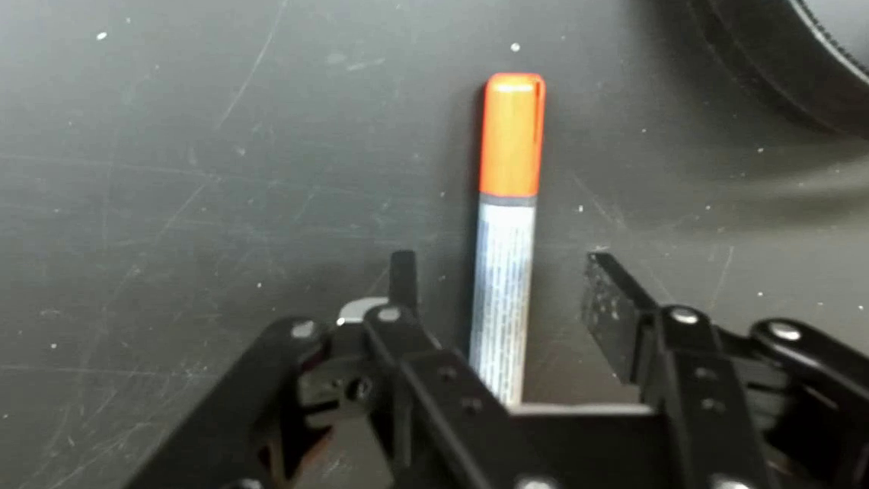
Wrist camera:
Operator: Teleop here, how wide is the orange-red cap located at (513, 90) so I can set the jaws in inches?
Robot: 0.7
